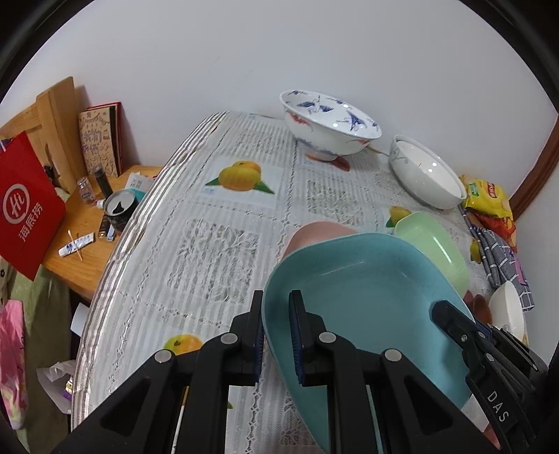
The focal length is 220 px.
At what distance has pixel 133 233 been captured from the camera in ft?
0.660

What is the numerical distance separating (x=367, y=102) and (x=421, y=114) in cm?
13.7

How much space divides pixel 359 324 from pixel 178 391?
0.123 meters

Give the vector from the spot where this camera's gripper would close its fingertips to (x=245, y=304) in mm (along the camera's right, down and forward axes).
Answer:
(-27, 20, 56)

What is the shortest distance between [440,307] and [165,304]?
0.752 ft

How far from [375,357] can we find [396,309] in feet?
0.301

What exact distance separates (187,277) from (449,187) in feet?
1.726

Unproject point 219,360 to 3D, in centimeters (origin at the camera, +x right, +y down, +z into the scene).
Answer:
(-2.0, 4.1, 6.5)

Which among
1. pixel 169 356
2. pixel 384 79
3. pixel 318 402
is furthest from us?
pixel 384 79

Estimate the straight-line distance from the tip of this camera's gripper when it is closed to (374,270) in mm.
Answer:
86

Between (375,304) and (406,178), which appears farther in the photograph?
(406,178)

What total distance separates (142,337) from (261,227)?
0.165 meters

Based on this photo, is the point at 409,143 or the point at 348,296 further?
the point at 409,143

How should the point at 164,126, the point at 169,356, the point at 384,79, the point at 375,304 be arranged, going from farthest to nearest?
the point at 164,126
the point at 384,79
the point at 375,304
the point at 169,356

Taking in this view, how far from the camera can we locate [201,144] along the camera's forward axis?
307 millimetres

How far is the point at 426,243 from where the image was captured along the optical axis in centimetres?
28.2

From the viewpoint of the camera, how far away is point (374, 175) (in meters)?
0.357

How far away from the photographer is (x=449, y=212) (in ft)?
1.220

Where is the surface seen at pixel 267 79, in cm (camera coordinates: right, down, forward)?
(-1.7, -33.1, 34.4)

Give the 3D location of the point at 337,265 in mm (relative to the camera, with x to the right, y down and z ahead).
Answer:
(46, 17, 156)

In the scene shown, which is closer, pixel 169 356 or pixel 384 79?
pixel 169 356

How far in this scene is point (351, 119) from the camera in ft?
1.164

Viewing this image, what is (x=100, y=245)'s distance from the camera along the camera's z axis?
1.147 ft

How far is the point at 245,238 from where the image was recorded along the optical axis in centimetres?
22.4

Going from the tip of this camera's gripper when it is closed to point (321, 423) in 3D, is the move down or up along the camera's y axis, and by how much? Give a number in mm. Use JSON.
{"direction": "down", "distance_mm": 70}

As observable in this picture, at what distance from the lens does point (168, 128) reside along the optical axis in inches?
17.12

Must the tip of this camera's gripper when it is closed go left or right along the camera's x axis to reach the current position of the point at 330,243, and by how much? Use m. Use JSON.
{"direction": "right", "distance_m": 0.037}
